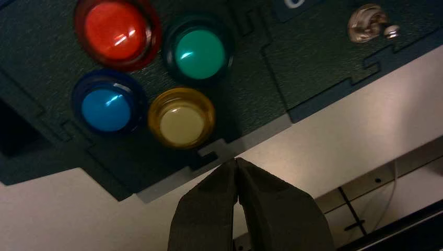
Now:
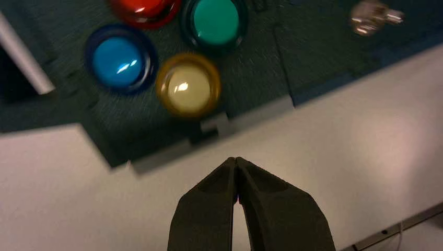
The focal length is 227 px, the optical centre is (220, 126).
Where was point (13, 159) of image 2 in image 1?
out of view
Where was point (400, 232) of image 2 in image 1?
[395, 180]
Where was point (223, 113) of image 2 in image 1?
moved
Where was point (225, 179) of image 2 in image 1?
on the gripper
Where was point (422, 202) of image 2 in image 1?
[417, 136]
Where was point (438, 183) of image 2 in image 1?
[436, 113]
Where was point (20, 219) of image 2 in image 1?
out of view
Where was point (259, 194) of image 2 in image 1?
on the gripper
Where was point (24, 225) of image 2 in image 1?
out of view
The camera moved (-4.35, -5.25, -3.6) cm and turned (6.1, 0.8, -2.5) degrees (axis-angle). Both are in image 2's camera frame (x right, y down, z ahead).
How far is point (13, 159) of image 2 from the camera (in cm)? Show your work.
In image 1: out of view, so can't triangulate
Depth by eye ≈ 21.3 cm
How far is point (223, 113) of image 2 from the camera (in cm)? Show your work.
In image 1: it moved, so can't triangulate
Depth by eye ≈ 22.6 cm
